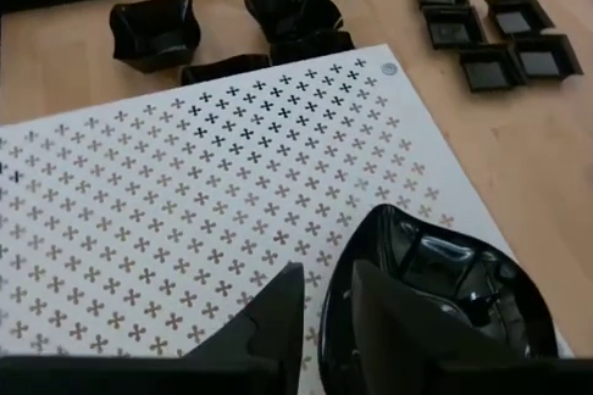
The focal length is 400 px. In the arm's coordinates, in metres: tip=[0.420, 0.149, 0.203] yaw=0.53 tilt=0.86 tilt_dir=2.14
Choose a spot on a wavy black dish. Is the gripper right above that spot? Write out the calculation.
Wavy black dish: at (155, 28)
Where the gripper would land: (318, 314)
Offset right in the image ≈ -0.161 m
Offset up in the image ≈ 0.342 m
Image right, in the arm's axes = (cos(yaw), sin(yaw)) = (cos(0.53), sin(0.53)) = (0.863, 0.506)
Image up, in the arm's axes = (-sin(yaw), cos(yaw)) = (-0.506, 0.863)
Move = offset right * image right + offset up * image up = -0.161 * (0.863, 0.506) + 0.342 * (-0.506, 0.863) = (-0.312, 0.214) m
Goal = tip + move = (0.420, 0.149) + (-0.312, 0.214) = (0.108, 0.363) m
Length of the move = sqrt((-0.312)^2 + 0.214^2) = 0.378 m
Lined up (within 0.02 m)? 0.378 >= 0.02, so no
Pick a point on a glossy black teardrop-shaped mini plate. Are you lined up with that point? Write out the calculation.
Glossy black teardrop-shaped mini plate: at (323, 43)
Where the gripper would land: (318, 314)
Offset right in the image ≈ 0.020 m
Offset up in the image ≈ 0.295 m
Image right, in the arm's axes = (cos(yaw), sin(yaw)) = (cos(0.53), sin(0.53)) = (0.863, 0.506)
Image up, in the arm's axes = (-sin(yaw), cos(yaw)) = (-0.506, 0.863)
Move = offset right * image right + offset up * image up = 0.020 * (0.863, 0.506) + 0.295 * (-0.506, 0.863) = (-0.132, 0.265) m
Goal = tip + move = (0.420, 0.149) + (-0.132, 0.265) = (0.288, 0.414) m
Length of the move = sqrt((-0.132)^2 + 0.265^2) = 0.296 m
Lined up (within 0.02 m)? 0.296 >= 0.02, so no
